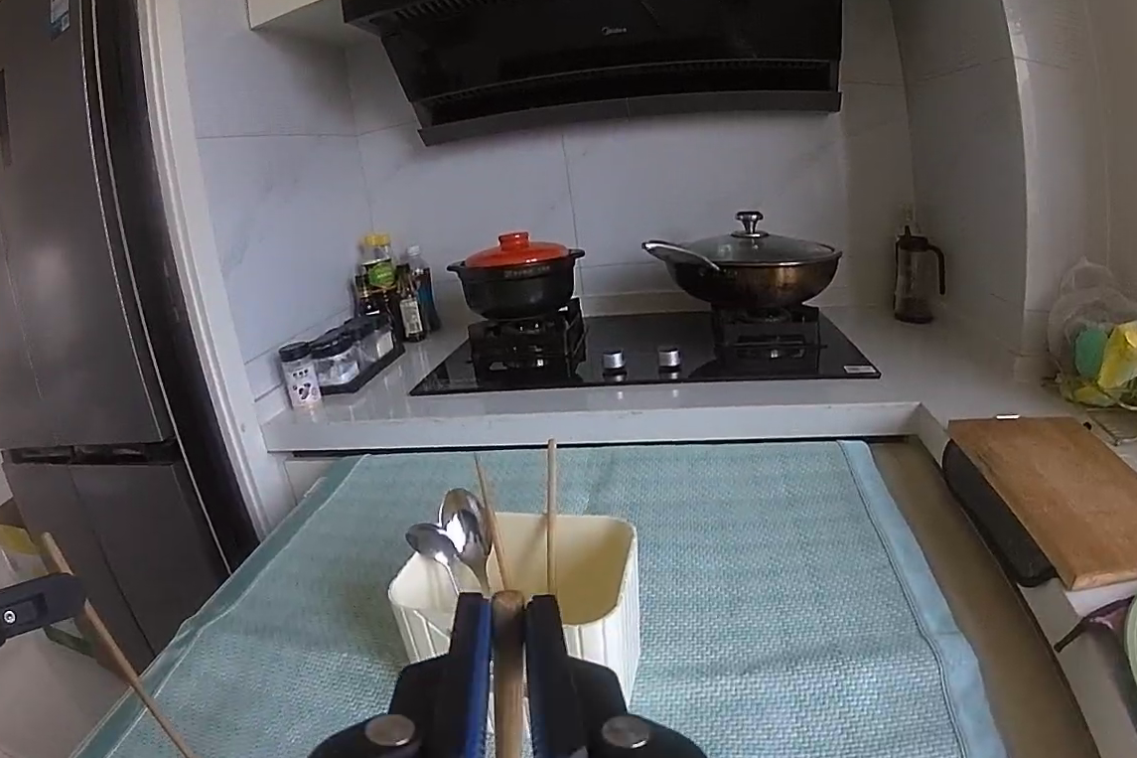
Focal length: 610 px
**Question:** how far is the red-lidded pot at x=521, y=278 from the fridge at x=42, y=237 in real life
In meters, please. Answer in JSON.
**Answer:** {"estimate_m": 0.961}

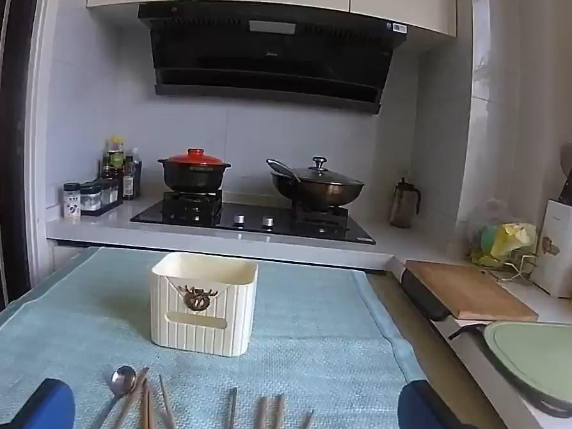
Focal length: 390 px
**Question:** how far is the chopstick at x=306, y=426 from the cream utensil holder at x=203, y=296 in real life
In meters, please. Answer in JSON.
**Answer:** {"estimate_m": 0.245}

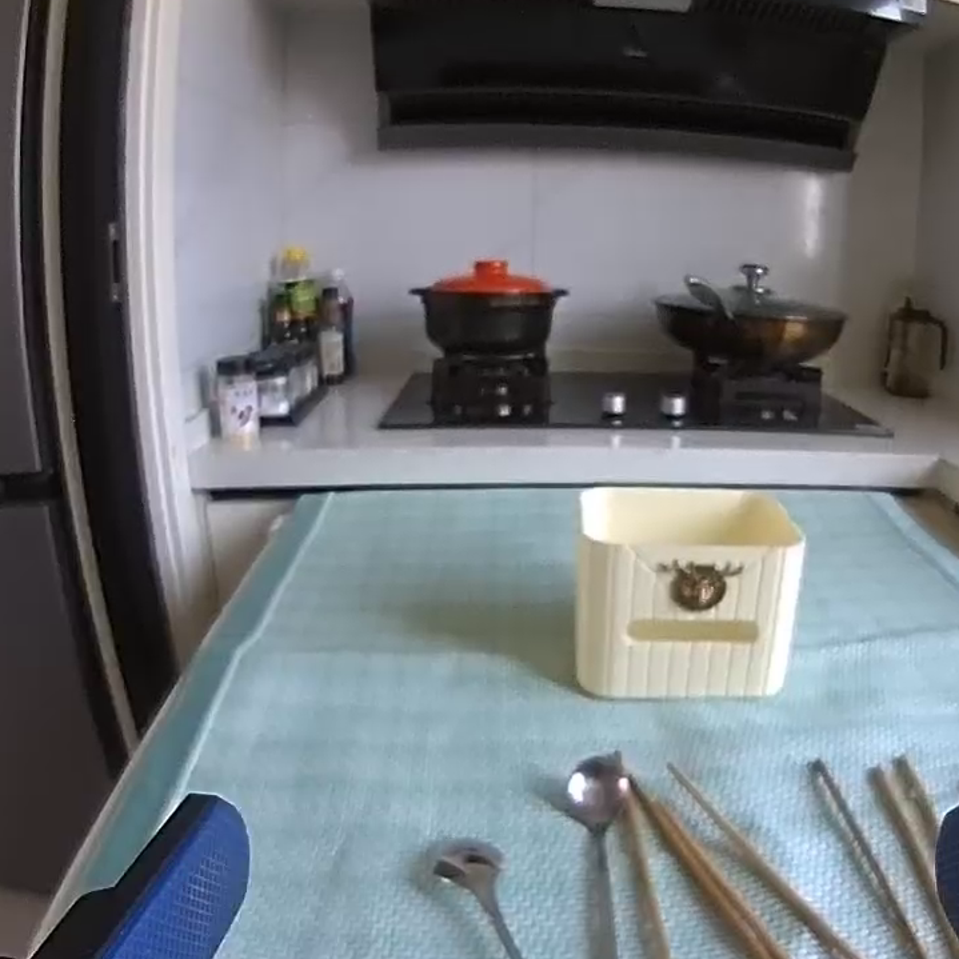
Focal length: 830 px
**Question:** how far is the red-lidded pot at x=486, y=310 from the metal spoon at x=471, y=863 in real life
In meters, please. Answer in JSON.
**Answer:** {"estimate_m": 0.949}

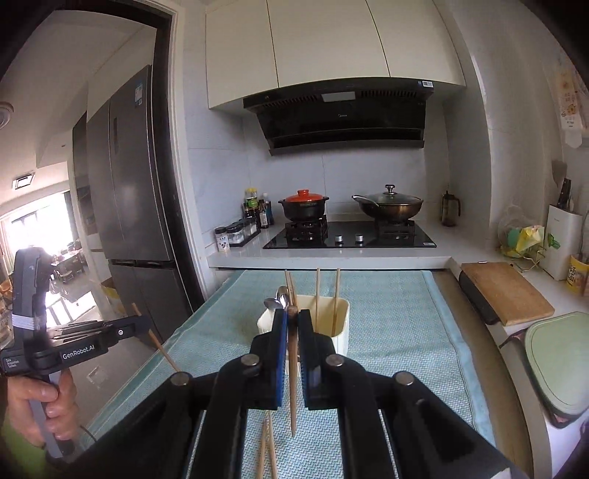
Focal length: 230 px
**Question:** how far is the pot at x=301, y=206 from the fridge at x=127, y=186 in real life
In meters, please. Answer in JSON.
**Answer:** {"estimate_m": 0.943}

